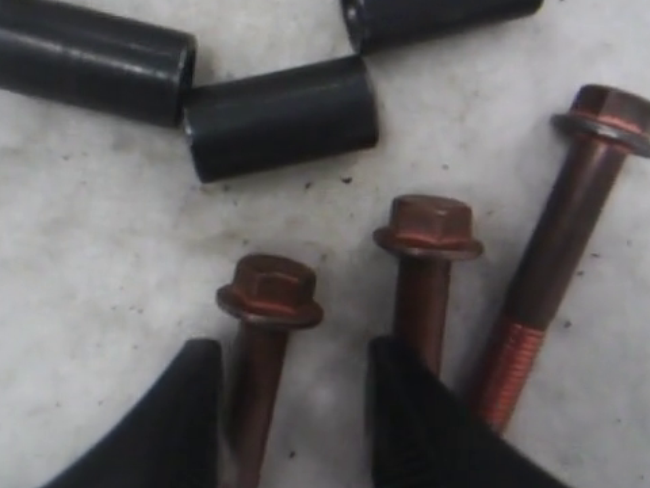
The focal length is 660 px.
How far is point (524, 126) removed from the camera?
0.442ft

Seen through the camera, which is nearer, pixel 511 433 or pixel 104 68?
pixel 104 68

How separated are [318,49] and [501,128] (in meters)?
0.04

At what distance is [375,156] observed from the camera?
0.434ft

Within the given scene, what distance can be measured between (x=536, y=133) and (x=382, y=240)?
40 millimetres

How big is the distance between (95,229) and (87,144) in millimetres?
17

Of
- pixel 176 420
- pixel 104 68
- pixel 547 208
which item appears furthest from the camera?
pixel 547 208

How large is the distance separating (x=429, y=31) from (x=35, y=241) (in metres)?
0.08

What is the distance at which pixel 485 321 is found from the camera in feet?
0.46

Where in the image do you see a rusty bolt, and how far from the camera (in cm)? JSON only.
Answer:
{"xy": [252, 381], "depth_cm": 12.5}

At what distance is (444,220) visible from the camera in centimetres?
12.0

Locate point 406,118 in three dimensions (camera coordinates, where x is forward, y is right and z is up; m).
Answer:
(0.132, 0.016, 0.025)

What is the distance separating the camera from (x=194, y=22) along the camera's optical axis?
0.409ft

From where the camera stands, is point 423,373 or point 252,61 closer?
point 423,373

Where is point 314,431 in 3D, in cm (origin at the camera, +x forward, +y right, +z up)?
(13.9, -0.2, -3.8)

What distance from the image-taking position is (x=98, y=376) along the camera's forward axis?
0.13 meters

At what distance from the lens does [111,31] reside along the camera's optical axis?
110mm

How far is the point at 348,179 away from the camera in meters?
0.13
